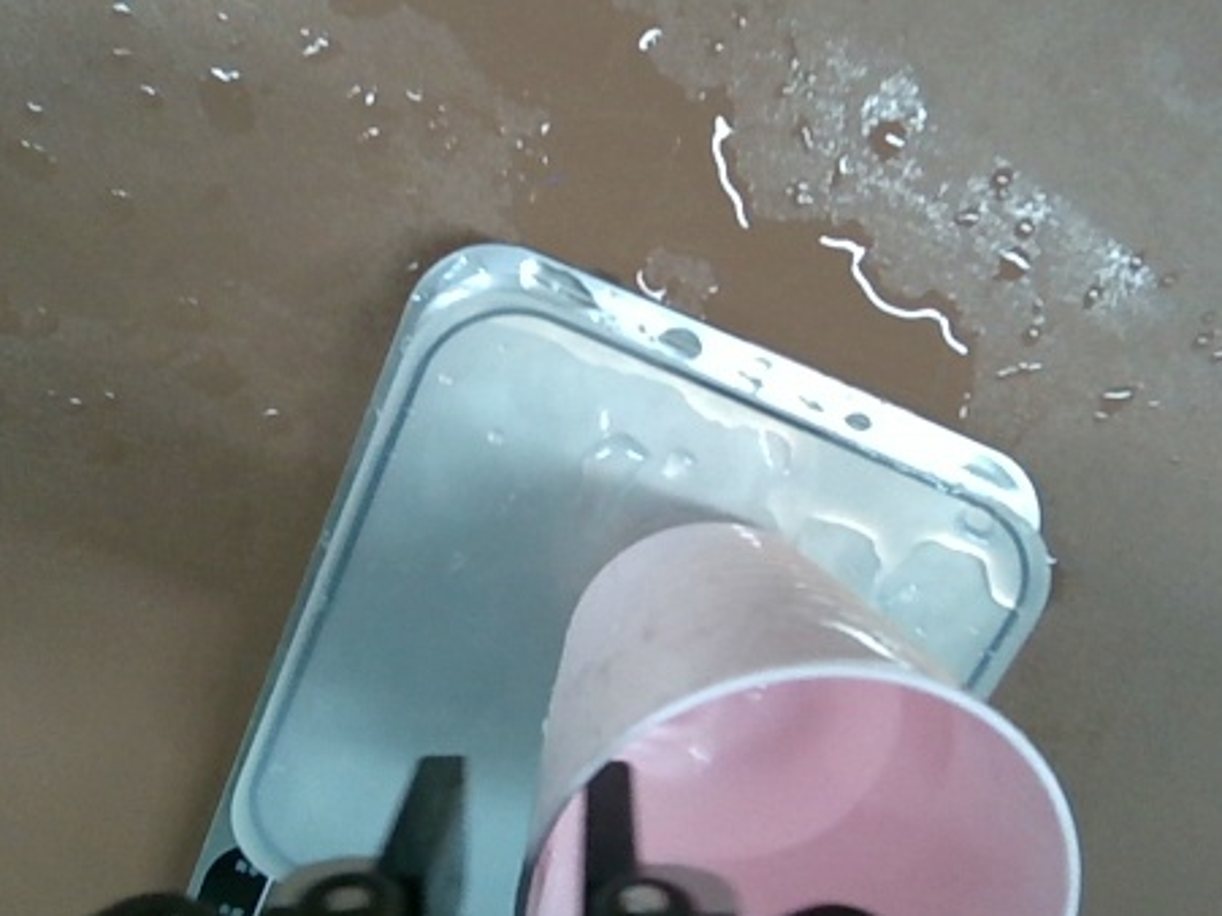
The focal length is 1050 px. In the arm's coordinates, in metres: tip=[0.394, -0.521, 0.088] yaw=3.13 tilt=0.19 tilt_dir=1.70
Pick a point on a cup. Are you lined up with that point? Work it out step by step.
Cup: pixel (811, 765)
Spot straight below the gripper: (522, 861)
Error right in the picture ~ 0.056 m
Error up in the picture ~ -0.014 m (measured in the arm's xy plane; from this camera angle, the point appears above the landing spot)
Picture right, in the arm's axes = (cos(yaw), sin(yaw)) = (cos(3.13), sin(3.13)) = (-1.000, 0.012)
Picture up, in the arm's axes = (-sin(yaw), cos(yaw)) = (-0.012, -1.000)
Move = error right * picture right + error up * picture up = 0.056 * (-1.000, 0.012) + (-0.014) * (-0.012, -1.000) = (-0.056, 0.015) m
Goal = tip + move = (0.394, -0.521) + (-0.056, 0.015) = (0.338, -0.506) m
Length of the move = sqrt((-0.056)**2 + 0.015**2) = 0.058 m
Lined up (within 0.02 m)? 0.058 >= 0.02, so no
